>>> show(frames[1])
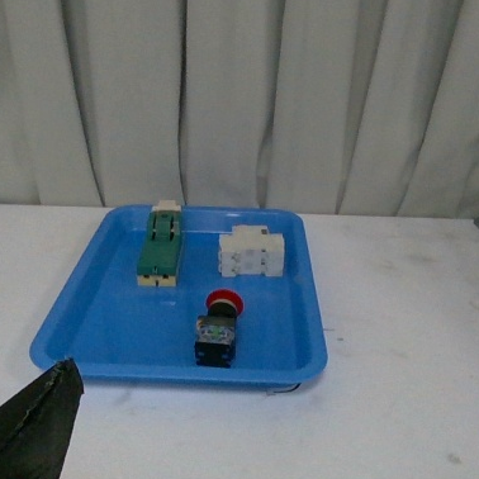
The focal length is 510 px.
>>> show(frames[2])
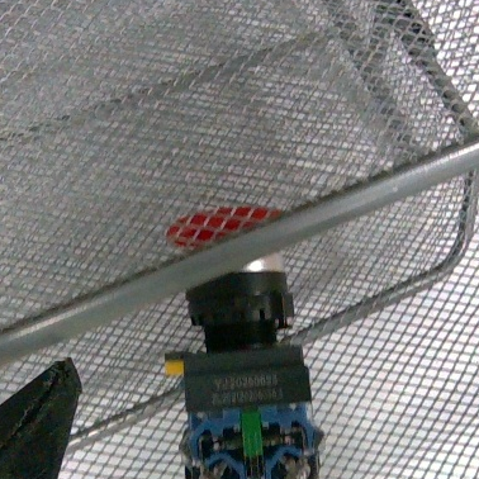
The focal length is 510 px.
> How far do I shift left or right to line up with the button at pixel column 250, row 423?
Left 4 millimetres.
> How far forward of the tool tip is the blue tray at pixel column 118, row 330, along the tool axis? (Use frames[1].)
333 millimetres.
